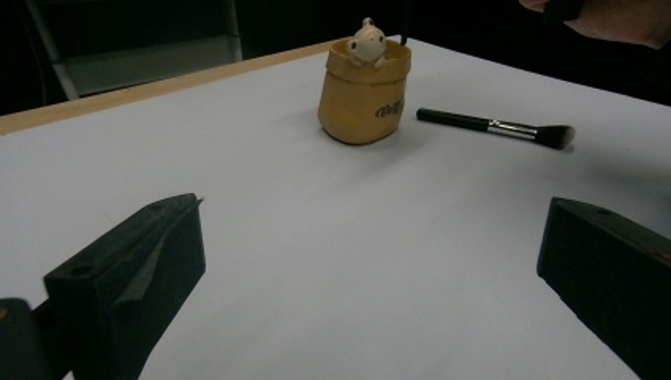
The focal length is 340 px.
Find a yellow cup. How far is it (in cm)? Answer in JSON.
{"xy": [361, 102], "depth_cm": 29.6}
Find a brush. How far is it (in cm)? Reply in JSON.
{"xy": [553, 136], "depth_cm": 32.9}
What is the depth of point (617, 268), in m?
0.068
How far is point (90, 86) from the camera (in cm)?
142.7
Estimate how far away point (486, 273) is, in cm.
21.1
